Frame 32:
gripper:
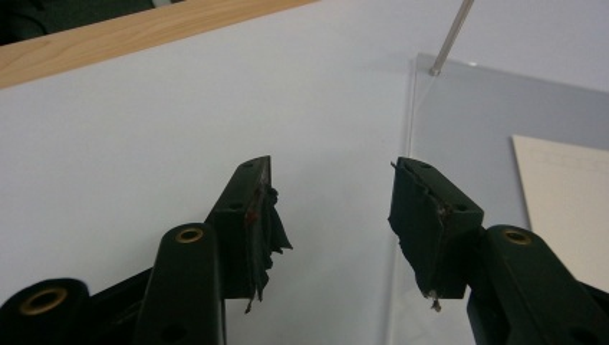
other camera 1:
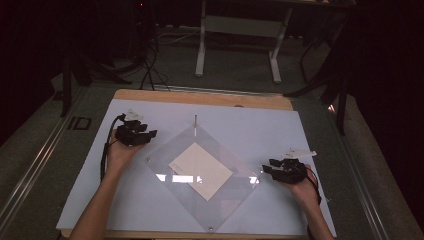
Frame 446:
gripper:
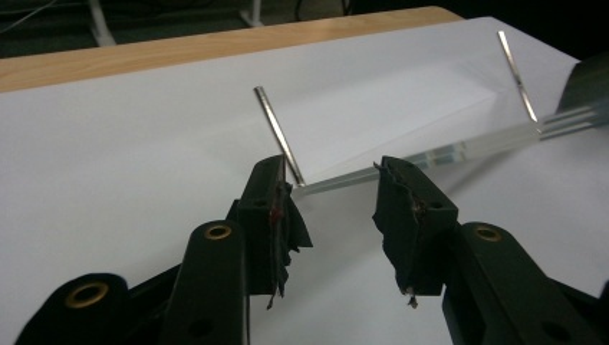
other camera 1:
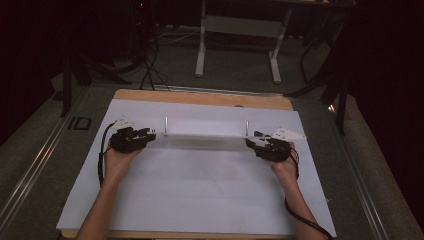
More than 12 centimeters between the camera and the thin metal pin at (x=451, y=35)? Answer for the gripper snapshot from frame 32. Yes.
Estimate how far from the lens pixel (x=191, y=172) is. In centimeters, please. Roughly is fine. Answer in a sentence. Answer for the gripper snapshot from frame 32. The depth is 18 centimeters.
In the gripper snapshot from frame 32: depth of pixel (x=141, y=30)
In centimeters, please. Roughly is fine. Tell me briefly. 28 centimeters, roughly.
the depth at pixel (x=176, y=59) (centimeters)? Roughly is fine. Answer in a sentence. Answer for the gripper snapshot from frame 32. The depth is 24 centimeters.
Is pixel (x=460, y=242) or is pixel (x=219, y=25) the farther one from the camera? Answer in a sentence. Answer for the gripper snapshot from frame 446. Pixel (x=219, y=25) is more distant.
